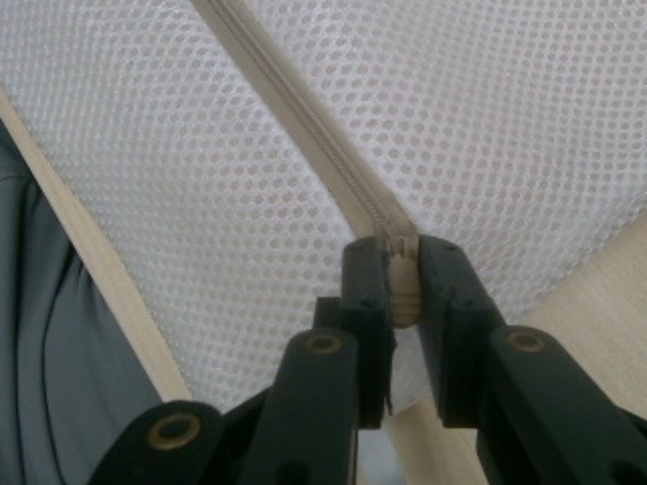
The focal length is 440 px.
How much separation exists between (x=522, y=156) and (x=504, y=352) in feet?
0.263

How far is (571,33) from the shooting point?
14.8 cm

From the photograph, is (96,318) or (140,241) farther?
(96,318)

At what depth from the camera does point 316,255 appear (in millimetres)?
107

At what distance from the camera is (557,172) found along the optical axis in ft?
0.412

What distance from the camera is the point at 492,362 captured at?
66 millimetres

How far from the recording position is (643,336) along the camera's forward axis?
13.5 cm

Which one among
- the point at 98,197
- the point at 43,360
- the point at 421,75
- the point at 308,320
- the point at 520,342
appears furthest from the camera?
the point at 43,360

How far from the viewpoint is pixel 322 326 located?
79 millimetres

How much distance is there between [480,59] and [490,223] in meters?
0.062

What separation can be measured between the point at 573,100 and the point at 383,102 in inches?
2.70

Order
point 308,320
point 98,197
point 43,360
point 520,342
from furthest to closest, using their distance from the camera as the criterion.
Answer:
1. point 43,360
2. point 98,197
3. point 308,320
4. point 520,342

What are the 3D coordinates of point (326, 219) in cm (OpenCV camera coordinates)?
(0.1, -0.6, 10.8)

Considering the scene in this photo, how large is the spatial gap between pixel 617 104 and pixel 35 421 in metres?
0.290

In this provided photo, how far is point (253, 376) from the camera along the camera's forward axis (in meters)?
0.115

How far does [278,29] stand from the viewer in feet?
0.457

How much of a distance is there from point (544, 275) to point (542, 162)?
0.034 metres

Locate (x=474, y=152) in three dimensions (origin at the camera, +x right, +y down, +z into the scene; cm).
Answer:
(4.3, -2.5, 12.1)

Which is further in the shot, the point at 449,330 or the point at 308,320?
the point at 308,320

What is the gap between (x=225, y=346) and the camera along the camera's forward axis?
12.2 centimetres

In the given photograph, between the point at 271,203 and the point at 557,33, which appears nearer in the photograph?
the point at 271,203

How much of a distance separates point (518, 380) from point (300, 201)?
0.069 meters

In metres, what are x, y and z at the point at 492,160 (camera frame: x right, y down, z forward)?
(0.048, -0.023, 0.121)
